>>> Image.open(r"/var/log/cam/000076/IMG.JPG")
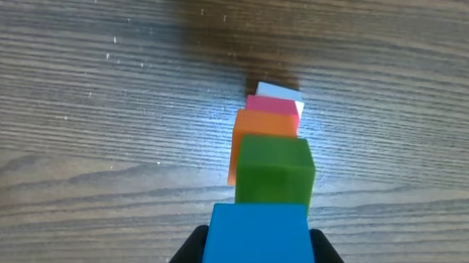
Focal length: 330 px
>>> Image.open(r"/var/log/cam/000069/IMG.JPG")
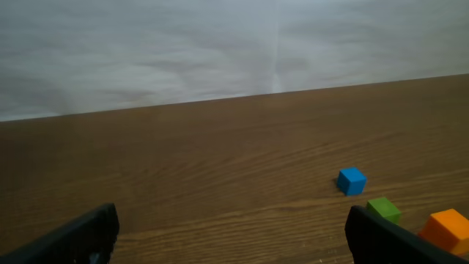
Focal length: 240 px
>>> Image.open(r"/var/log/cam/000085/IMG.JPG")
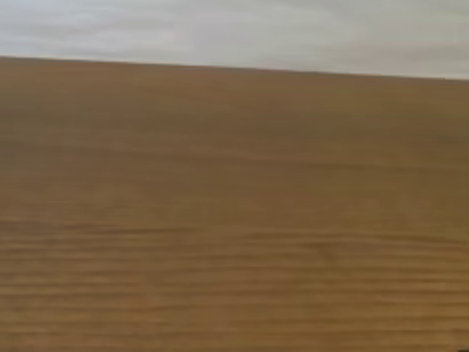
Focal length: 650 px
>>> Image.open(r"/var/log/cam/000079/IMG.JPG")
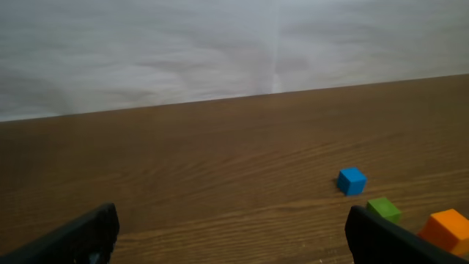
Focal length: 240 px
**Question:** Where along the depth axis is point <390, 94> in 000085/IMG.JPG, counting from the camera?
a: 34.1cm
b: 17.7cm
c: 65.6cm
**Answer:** c

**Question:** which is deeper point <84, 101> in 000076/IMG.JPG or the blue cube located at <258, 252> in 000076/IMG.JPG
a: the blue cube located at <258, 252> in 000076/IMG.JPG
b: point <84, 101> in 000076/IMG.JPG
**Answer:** b

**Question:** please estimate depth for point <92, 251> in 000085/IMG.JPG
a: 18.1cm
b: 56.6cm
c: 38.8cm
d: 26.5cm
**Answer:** c

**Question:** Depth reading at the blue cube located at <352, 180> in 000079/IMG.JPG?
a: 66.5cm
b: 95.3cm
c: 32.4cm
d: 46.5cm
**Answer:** c

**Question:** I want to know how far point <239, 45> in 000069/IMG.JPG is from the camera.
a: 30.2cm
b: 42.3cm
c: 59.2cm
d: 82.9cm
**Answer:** c

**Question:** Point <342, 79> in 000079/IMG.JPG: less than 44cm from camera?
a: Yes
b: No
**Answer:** b

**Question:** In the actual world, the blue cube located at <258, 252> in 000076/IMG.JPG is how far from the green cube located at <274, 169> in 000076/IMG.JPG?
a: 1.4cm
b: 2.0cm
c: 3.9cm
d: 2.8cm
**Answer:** c

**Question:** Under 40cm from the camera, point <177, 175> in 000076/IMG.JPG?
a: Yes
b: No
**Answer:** a

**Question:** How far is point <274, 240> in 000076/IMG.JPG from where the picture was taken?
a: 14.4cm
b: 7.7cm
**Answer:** b

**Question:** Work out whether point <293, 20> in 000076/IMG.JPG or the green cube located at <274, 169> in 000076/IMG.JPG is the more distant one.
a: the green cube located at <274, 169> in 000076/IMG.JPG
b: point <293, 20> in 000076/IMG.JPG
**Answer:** b

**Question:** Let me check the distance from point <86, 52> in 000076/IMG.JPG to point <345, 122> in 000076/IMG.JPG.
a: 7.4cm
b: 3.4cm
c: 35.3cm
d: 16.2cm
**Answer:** d

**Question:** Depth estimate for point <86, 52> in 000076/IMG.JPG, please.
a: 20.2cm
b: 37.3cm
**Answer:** a

